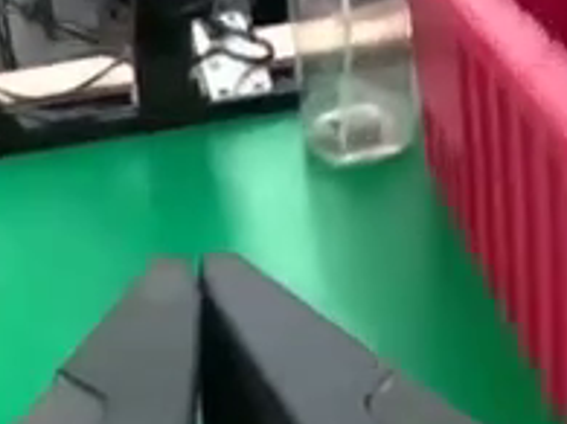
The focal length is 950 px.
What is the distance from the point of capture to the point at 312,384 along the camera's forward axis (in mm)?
74

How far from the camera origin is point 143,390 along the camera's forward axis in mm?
71

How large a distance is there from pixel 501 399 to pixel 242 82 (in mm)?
395

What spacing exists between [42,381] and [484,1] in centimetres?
31.9

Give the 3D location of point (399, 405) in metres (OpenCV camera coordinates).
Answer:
(0.008, 0.014, 0.072)

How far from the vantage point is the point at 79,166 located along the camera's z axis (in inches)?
29.73

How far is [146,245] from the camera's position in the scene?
0.657m

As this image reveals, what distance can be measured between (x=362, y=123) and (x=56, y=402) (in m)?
0.652

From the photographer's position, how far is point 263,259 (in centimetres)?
63.7

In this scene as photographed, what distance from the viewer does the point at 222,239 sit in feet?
2.163

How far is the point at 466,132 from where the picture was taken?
561mm

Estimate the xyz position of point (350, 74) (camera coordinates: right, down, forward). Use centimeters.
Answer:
(4.4, -9.9, 69.0)

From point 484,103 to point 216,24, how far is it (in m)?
0.391

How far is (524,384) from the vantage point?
53.1cm

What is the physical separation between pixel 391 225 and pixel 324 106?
0.108 metres

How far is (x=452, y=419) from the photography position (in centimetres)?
7.1

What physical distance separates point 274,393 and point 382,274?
545 millimetres

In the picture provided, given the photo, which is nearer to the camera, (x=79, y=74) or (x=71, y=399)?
(x=71, y=399)

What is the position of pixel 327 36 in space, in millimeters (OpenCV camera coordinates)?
(28, -126, 683)
